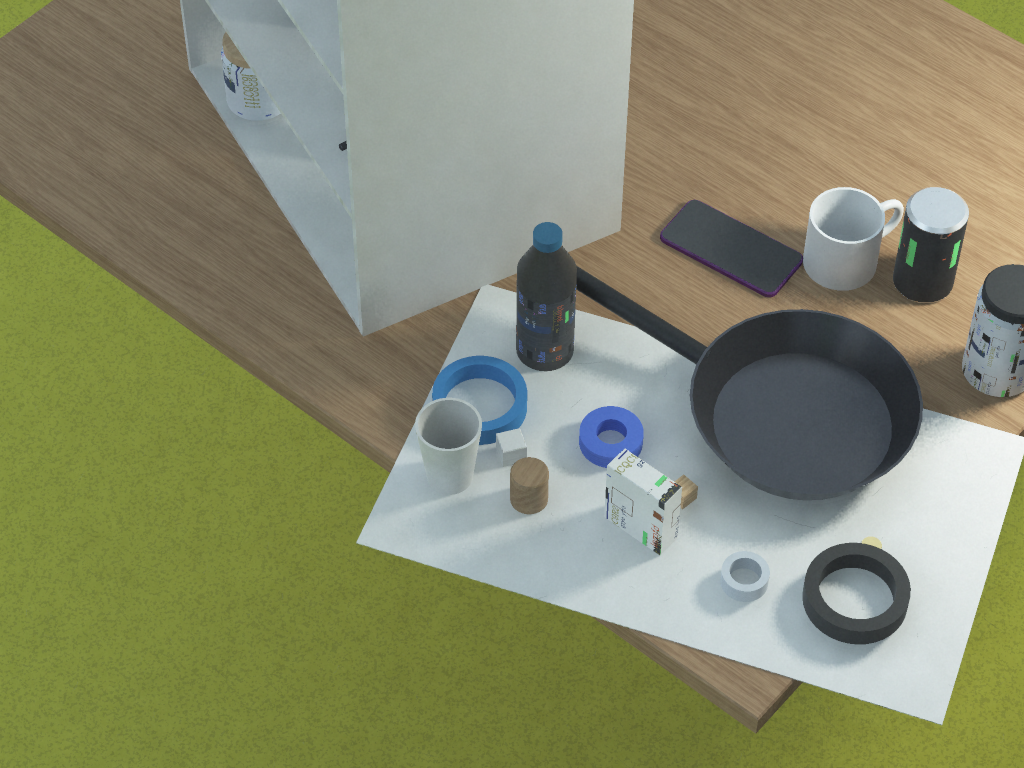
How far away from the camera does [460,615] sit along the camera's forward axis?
3.430 meters

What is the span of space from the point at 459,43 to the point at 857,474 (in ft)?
1.983

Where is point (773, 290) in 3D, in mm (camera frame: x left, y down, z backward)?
(-284, -101, -2744)

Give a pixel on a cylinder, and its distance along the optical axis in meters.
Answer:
(529, 485), 2.533 meters

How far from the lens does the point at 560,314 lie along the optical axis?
2.614m

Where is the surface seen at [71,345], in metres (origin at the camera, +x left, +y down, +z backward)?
(0.647, -0.057, -3.714)

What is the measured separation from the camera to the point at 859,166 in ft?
9.408

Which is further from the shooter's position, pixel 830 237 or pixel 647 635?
pixel 830 237

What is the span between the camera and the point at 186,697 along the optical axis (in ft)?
10.988

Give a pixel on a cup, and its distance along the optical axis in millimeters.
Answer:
[449, 443], 2593 millimeters

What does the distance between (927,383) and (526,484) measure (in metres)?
0.460

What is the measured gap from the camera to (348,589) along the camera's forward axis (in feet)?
11.334

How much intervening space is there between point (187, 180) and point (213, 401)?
2.767 ft

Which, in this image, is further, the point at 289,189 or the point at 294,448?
the point at 294,448

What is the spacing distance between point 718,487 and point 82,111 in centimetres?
88.3

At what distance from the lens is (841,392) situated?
2.662m

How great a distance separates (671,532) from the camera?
2.528 meters

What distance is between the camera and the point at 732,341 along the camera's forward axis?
2.666 m

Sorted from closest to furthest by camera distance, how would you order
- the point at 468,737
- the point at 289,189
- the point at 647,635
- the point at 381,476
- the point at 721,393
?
the point at 647,635
the point at 721,393
the point at 289,189
the point at 468,737
the point at 381,476
